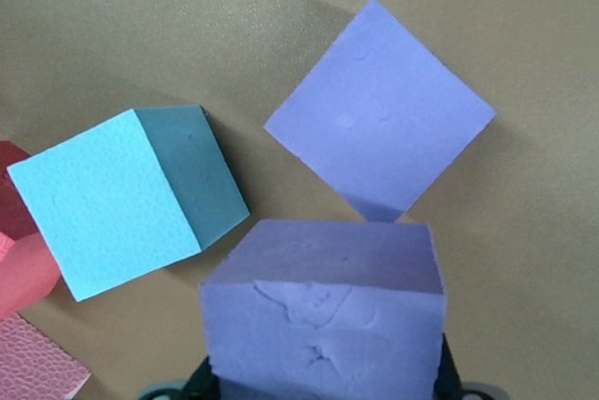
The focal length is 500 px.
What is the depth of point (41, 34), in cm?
24.1
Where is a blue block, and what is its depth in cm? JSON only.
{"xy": [135, 194], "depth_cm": 19.0}
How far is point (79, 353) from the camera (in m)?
0.271
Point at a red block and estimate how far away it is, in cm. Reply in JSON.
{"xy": [4, 269], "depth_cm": 20.5}
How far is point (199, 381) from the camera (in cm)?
12.6
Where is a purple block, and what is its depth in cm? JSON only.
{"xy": [378, 120], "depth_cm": 17.8}
